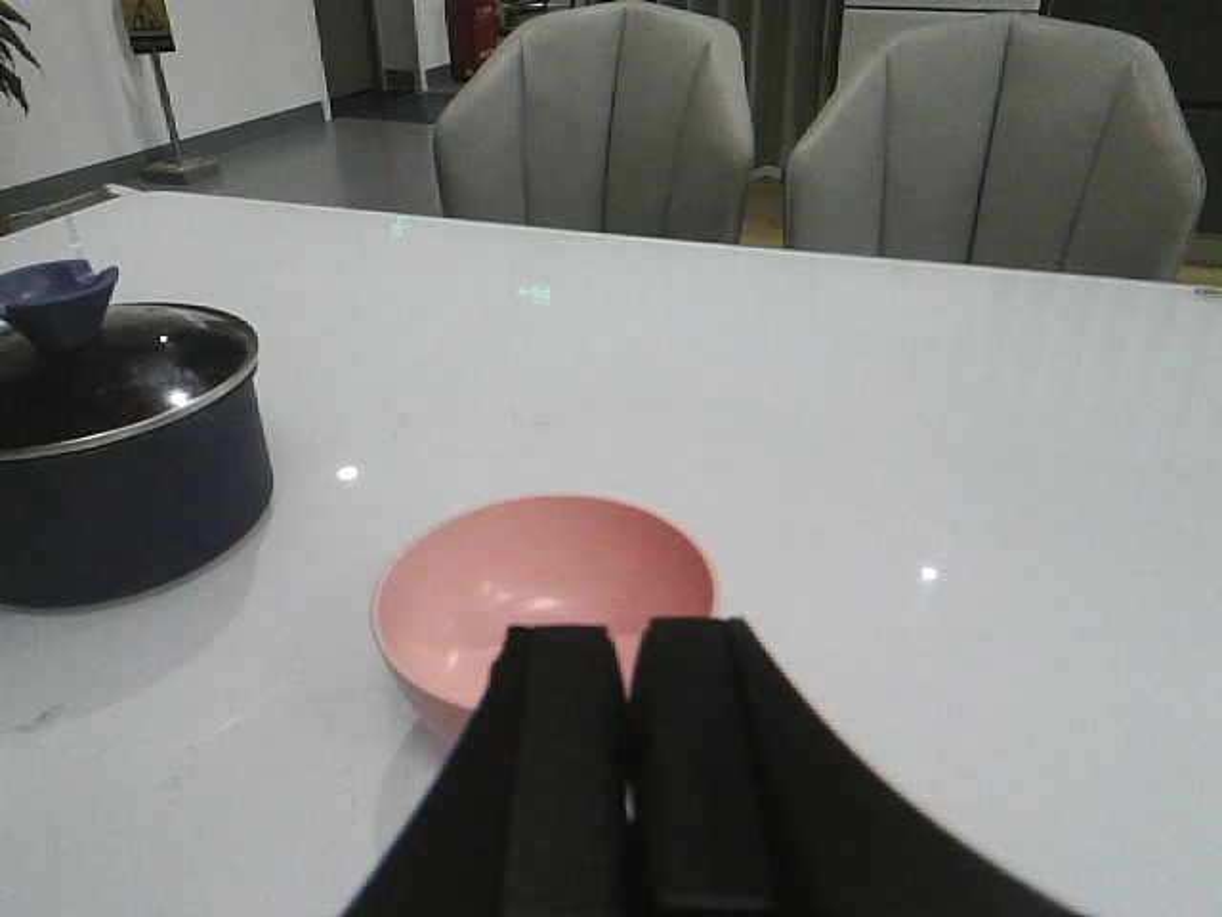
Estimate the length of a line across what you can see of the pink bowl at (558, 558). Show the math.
Actual size ~ 13.3 cm
Edges: (380, 648), (700, 550)
Apparent size = sqrt((700 - 380)**2 + (648 - 550)**2) = 335 px
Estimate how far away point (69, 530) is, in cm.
42.8
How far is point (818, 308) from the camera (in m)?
0.774
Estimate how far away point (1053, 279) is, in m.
0.824
